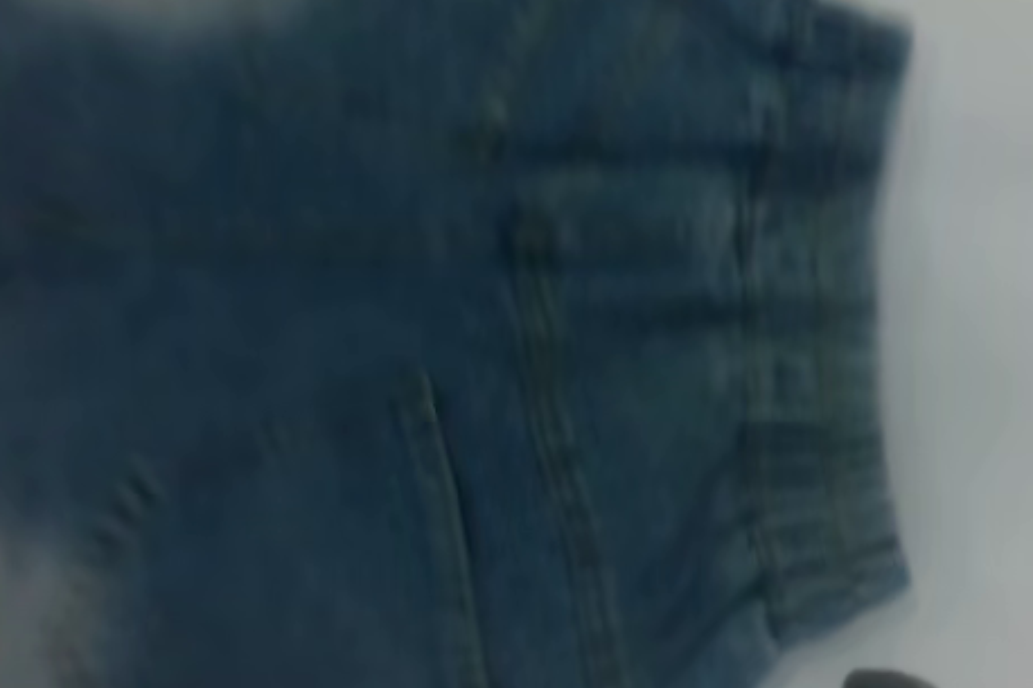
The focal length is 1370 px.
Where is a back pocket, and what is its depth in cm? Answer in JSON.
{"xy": [283, 601], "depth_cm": 42.8}
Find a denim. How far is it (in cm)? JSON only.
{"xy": [384, 431], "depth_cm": 44.5}
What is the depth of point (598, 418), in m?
0.423
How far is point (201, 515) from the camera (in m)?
0.445
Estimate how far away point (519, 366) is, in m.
0.443
